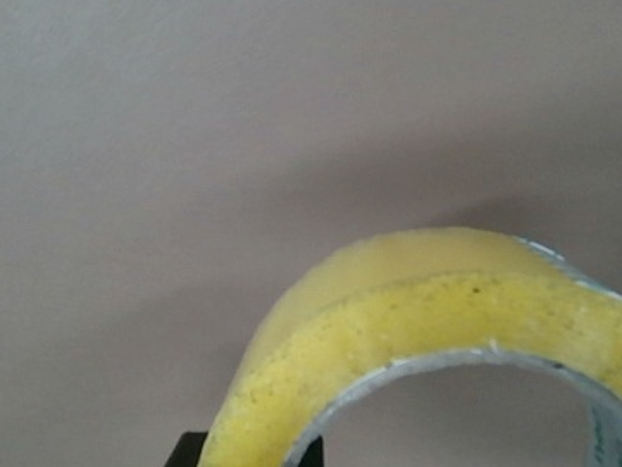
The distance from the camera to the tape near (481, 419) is 291 millimeters.
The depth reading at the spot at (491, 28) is 250 millimeters.
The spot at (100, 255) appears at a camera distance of 278 millimeters.
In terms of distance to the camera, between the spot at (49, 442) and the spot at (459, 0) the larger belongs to the spot at (49, 442).
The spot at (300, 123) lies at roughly 262 millimeters from the camera.
